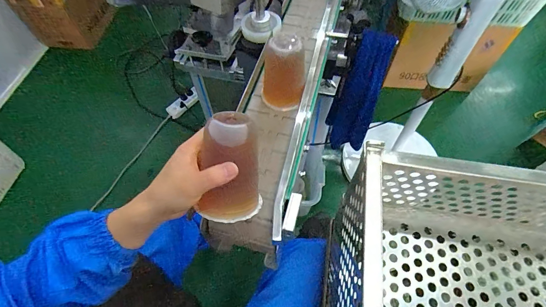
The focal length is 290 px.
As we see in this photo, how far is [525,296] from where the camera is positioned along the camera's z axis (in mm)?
428

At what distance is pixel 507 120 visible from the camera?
1571mm

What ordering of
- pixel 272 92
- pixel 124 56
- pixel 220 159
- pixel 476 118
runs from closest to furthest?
pixel 220 159 → pixel 272 92 → pixel 476 118 → pixel 124 56

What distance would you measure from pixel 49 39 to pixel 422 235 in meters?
2.514

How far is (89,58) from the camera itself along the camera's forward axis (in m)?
2.218

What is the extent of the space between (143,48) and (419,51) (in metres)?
1.626

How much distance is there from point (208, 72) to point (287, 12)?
37.3cm

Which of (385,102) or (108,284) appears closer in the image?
(108,284)

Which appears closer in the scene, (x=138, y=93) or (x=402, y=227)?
(x=402, y=227)

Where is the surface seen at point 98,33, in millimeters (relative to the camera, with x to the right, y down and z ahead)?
(-1203, -823, 2018)

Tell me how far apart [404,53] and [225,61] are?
3.193 ft

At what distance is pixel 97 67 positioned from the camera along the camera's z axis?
229.0 centimetres

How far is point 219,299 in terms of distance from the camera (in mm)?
667

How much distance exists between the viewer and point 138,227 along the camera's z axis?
1.163ft

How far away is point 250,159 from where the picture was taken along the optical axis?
0.341 m

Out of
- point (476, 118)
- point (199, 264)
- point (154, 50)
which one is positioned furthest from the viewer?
point (154, 50)

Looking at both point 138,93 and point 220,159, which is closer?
point 220,159

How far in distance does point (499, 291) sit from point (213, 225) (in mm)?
440

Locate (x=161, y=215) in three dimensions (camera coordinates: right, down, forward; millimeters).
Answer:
(-133, 74, 351)

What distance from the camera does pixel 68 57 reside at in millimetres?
2263

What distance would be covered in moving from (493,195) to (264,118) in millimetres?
376

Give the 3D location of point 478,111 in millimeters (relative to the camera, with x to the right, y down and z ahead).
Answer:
(1130, -231, 1607)

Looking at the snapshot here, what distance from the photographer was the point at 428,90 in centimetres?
96.1
